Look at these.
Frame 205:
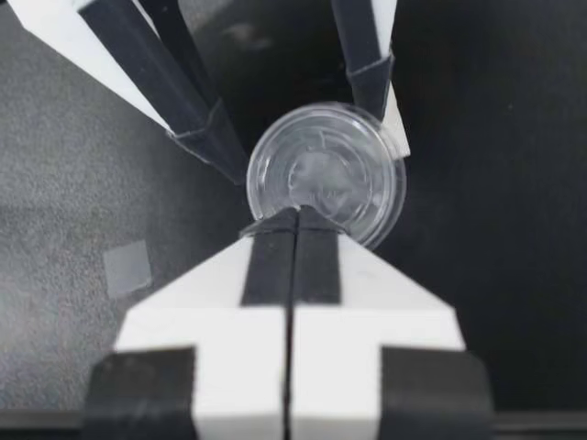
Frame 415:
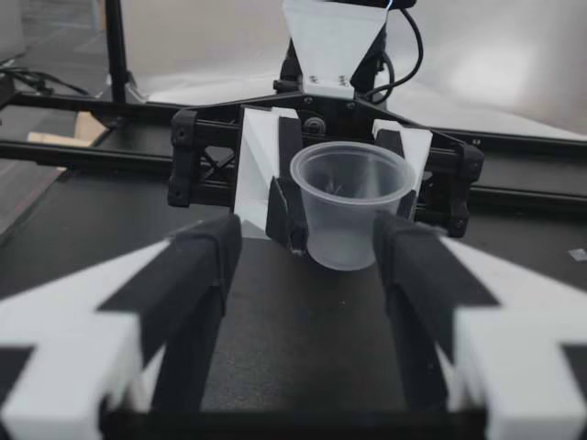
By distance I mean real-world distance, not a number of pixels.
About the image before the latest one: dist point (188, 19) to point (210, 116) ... 9.4 cm.
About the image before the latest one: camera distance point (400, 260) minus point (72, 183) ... -4.5 cm.
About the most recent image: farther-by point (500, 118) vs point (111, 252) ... 32.2 cm.
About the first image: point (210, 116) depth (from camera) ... 15.7 cm.
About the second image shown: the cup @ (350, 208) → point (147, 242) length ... 45.9 cm.
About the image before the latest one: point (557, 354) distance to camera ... 17.2 cm.
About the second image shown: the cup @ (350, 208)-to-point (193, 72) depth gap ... 74.2 cm.
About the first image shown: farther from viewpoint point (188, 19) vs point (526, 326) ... Point (188, 19).
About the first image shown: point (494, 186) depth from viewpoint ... 18.5 cm.
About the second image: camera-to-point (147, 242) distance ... 63.3 cm.
